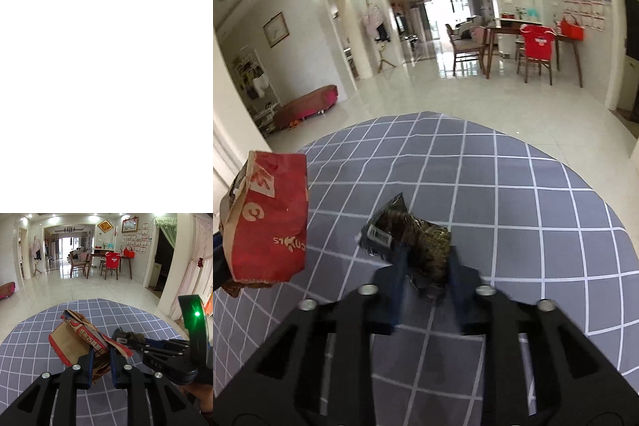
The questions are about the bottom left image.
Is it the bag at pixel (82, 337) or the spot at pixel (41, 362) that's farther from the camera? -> The spot at pixel (41, 362)
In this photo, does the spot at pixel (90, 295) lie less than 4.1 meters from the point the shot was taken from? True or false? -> True
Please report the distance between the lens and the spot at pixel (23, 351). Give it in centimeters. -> Roughly 15.9 centimeters
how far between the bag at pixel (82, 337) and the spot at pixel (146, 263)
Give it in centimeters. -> Roughly 289.7 centimeters
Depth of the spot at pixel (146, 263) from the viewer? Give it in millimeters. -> Roughly 2299 millimeters
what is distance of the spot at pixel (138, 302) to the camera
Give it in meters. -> Roughly 1.882 meters
